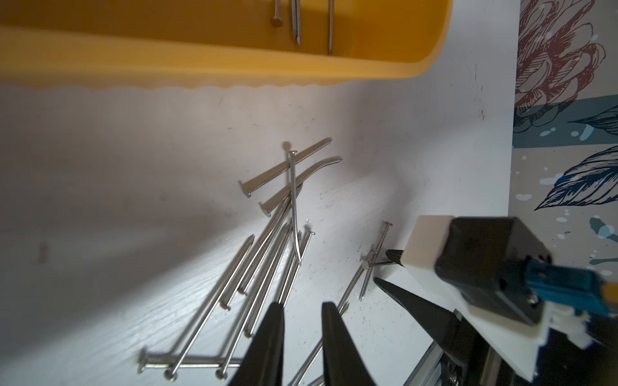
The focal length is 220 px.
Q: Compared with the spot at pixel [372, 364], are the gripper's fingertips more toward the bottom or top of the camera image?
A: top
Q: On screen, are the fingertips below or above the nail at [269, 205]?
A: below
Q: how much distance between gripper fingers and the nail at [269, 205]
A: 62 mm
